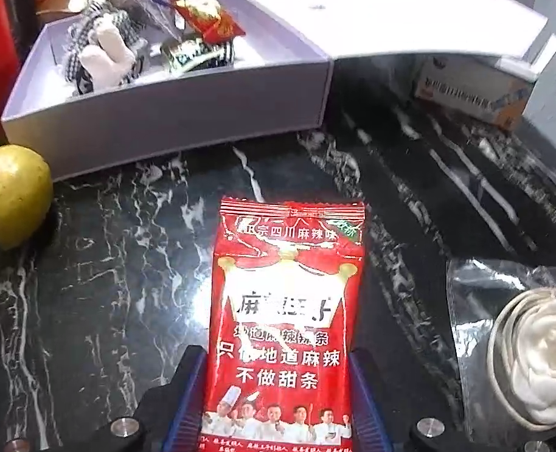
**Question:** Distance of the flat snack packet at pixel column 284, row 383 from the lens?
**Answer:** 10.9 cm.

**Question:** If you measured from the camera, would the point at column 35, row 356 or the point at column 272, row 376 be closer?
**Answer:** The point at column 272, row 376.

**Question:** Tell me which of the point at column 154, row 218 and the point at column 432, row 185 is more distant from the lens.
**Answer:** The point at column 432, row 185.

